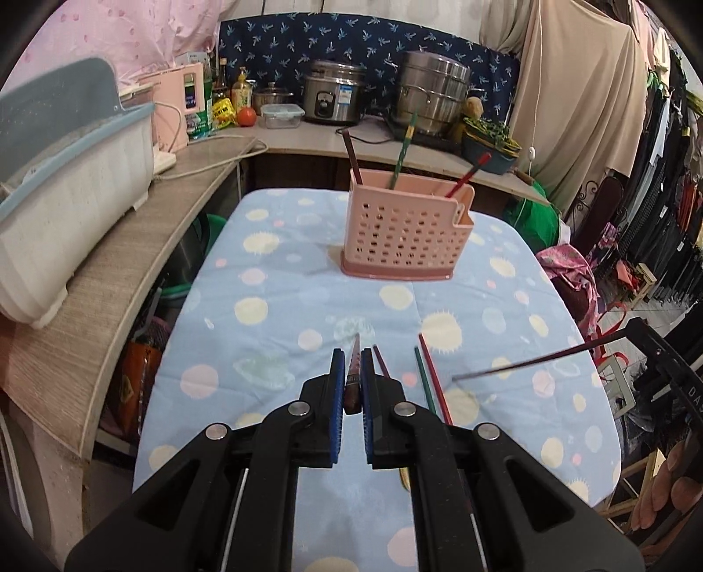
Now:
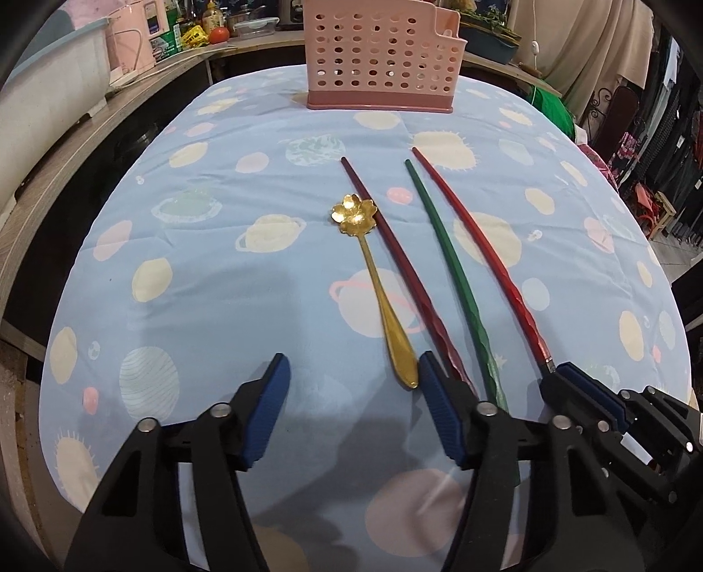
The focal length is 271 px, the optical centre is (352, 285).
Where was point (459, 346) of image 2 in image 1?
hidden
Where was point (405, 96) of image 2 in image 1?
[419, 270]
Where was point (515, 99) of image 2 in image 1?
[506, 232]
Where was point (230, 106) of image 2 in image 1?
[275, 250]
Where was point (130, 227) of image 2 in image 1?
[216, 376]
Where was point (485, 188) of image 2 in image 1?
[464, 366]
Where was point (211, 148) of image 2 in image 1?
[272, 312]
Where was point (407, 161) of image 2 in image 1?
[415, 348]
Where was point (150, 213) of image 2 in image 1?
[233, 368]
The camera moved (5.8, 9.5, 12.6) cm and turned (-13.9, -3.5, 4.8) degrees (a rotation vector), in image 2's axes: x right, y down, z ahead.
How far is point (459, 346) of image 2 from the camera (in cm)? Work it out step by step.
In image 1: hidden, so can't triangulate
Depth by eye ≈ 13.1 cm
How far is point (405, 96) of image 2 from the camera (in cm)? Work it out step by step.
In image 1: (419, 270)
Lens distortion: too large to triangulate
Depth by eye ≈ 26.0 cm
